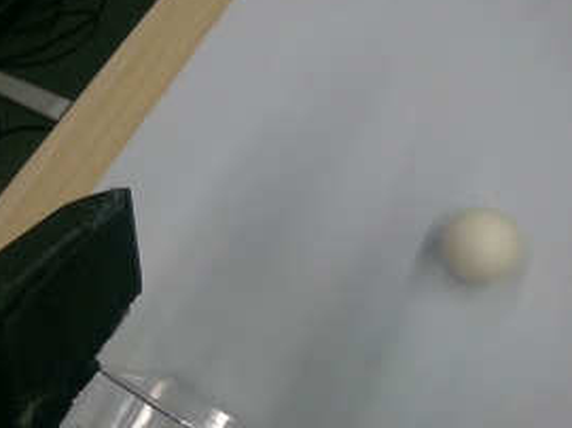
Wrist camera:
[request] how wide is the white ball near <479, 240>, more than 6 cm?
[reply] No.
